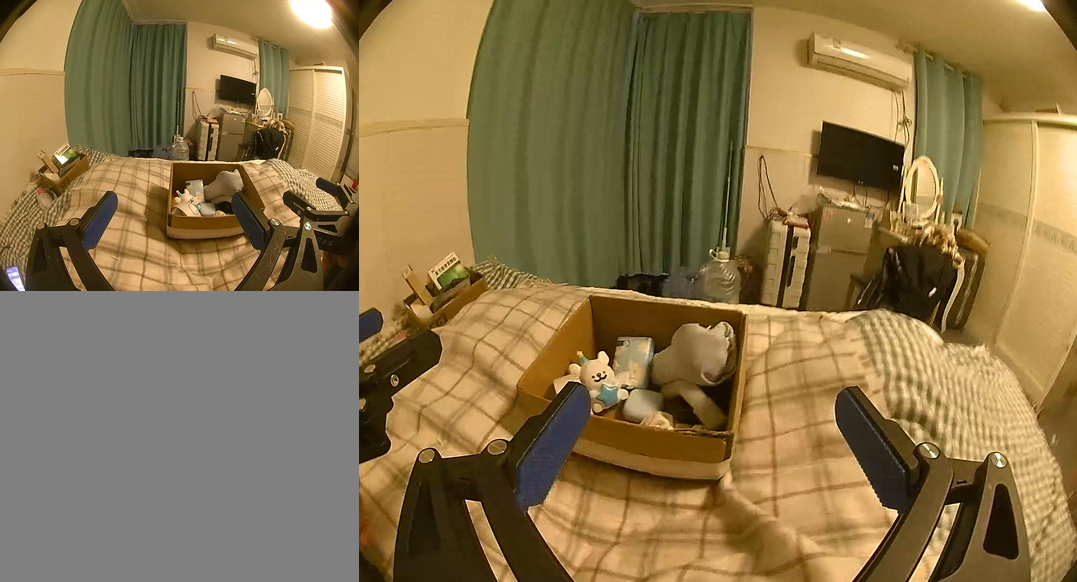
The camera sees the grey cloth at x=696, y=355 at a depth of 32 centimetres.
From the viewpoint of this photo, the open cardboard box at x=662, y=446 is 22 centimetres away.
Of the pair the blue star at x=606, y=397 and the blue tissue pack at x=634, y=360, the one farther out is the blue tissue pack.
